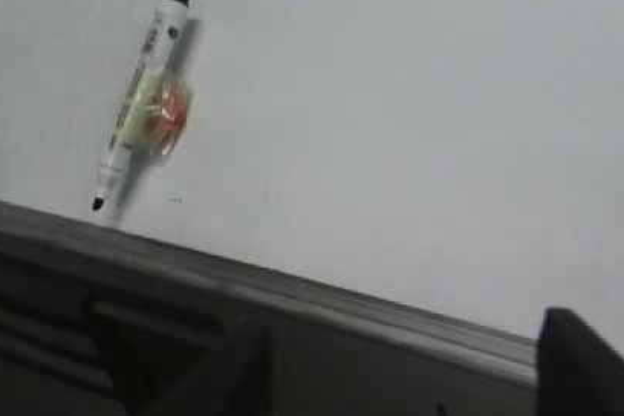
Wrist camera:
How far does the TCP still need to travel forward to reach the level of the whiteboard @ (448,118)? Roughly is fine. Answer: 24 centimeters.
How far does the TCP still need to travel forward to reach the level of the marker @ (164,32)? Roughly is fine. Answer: 31 centimeters.
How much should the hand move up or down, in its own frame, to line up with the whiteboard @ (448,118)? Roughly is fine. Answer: Down by 3 centimeters.
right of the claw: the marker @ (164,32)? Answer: No.
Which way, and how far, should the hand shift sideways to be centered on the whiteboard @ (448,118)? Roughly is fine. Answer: Right by 2 centimeters.
